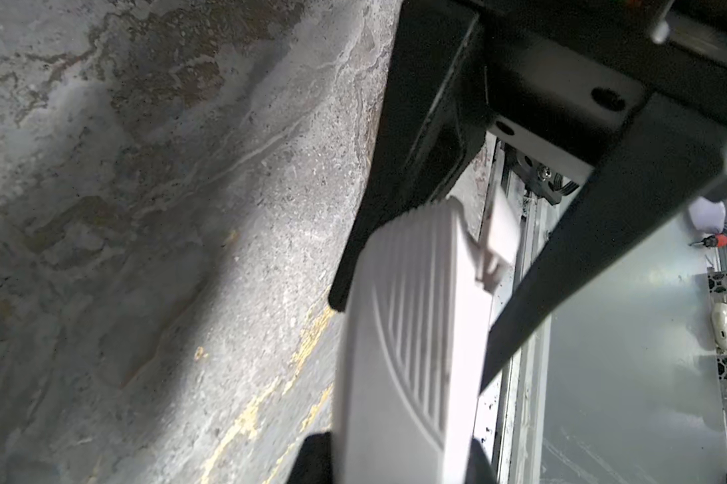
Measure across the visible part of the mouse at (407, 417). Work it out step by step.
True size ≈ 2.4 cm
Edges: (332, 406), (472, 428)
Size in pixels = √((472 - 332)² + (428 - 406)²) = 142 px
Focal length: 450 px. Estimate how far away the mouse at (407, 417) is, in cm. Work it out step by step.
Depth = focal length · true size / size in pixels = 450 · 2.4 / 142 = 7.6 cm
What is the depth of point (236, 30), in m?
0.209
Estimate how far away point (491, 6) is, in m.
0.102
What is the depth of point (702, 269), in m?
0.674
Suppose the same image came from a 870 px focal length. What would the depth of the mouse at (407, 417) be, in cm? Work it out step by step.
Depth = focal length · true size / size in pixels = 870 · 2.4 / 142 = 14.7 cm
